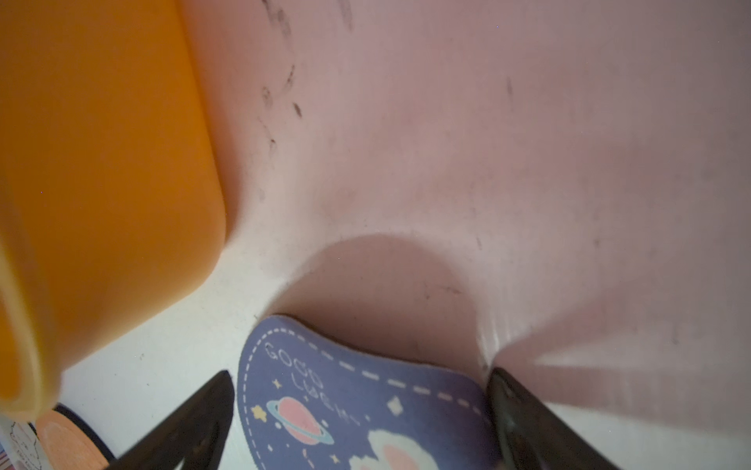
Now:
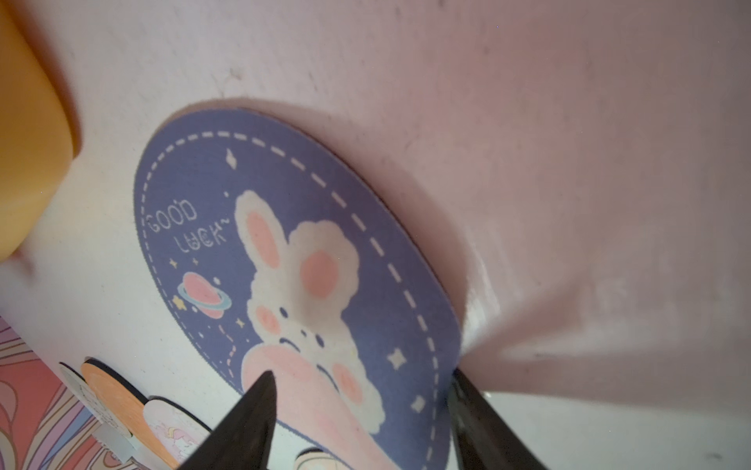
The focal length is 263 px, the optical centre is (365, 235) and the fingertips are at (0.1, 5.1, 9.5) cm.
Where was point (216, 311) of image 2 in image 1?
[309, 438]
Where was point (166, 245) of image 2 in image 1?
[278, 371]
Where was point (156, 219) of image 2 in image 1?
[276, 351]
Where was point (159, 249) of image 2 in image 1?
[265, 368]
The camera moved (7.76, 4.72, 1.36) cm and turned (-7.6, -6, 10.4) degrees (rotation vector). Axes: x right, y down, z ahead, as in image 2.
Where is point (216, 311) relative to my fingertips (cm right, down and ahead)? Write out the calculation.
In image 1: (309, 438)
Lens distortion: small
With the camera's turn undone = (309, 438) rotated by (7.6, 6, -10.4) degrees = (372, 389)
Parallax in x = 372 - 216 = 156 px
Pixels from centre = 372 - 365 = 7 px
Depth = (focal length * move right - pixels from centre * move ahead) / parallax = (263 * 7.76 - 7 * 1.36) / 156 = (2040.88 - 9.52) / 156 = 2031.36 / 156 = 13.0 cm
Right of the camera ≈ -7.4 cm
Down from the camera ≈ 3.5 cm
Offset = (right, down, depth) - fingertips = (-7.4, 3.5, 13.0) - (0.1, 5.1, 9.5) = (-7.5, -1.6, 3.5) cm
Between the fingers? no
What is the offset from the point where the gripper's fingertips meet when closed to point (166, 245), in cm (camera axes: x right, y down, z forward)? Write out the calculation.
In image 1: (278, 371)
Lens distortion: small
With the camera's turn undone = (278, 371) rotated by (7.6, 6, -10.4) degrees = (332, 337)
Parallax in x = 332 - 166 = 166 px
Pixels from centre = 332 - 365 = -33 px
Depth = (focal length * move right - pixels from centre * move ahead) / parallax = (263 * 7.76 - (-33) * 1.36) / 166 = (2040.88 - (-44.88)) / 166 = 2085.76 / 166 = 12.6 cm
Right of the camera = (x - centre x) * depth / focal length = (166 - 365) * 12.6 / 263 = -9.5 cm
Down from the camera = (y - centre y) * depth / focal length = (245 - 235) * 12.6 / 263 = 0.5 cm
Offset = (right, down, depth) - fingertips = (-9.5, 0.5, 12.6) - (0.1, 5.1, 9.5) = (-9.6, -4.6, 3.1) cm
Between the fingers? no
